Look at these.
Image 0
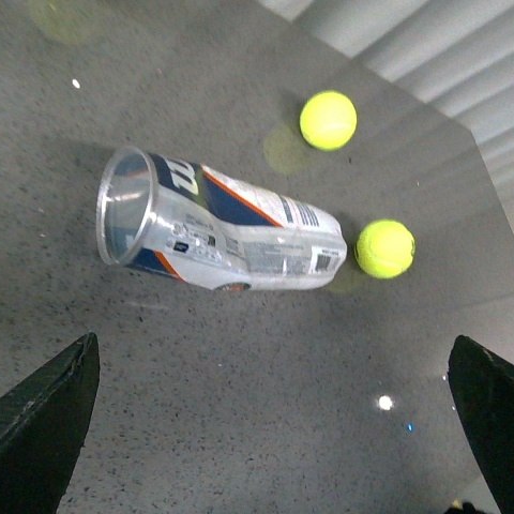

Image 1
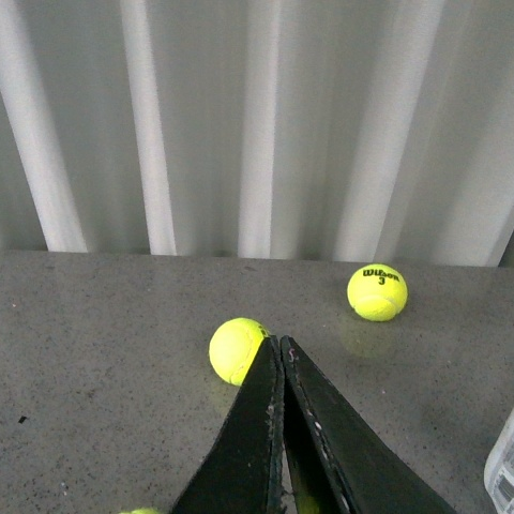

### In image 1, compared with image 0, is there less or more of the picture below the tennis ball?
less

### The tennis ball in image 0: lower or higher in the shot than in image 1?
higher

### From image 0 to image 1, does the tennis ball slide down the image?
yes

